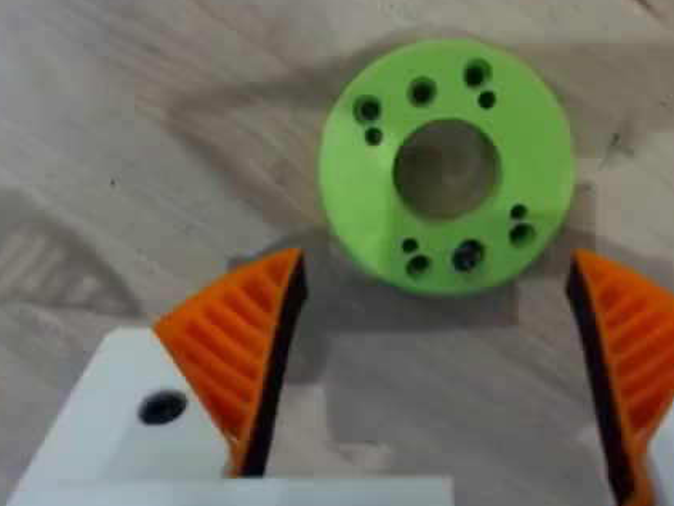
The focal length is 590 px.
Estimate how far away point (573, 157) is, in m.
0.222
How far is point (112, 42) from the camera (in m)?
0.205
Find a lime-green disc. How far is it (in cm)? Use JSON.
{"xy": [442, 80], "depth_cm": 19.4}
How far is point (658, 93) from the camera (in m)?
0.218
